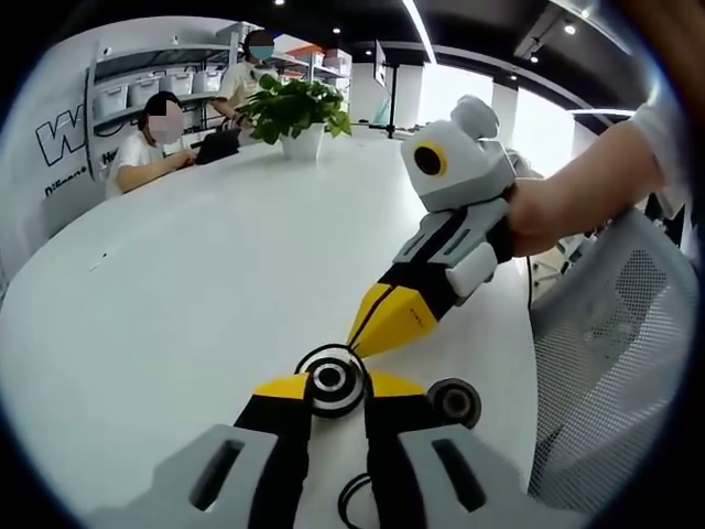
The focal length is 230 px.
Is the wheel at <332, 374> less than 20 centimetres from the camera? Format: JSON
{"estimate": true}
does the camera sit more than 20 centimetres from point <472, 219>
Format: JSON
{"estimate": false}
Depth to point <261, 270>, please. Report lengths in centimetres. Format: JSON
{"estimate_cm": 24}
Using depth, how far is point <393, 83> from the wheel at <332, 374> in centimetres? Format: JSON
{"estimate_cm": 213}
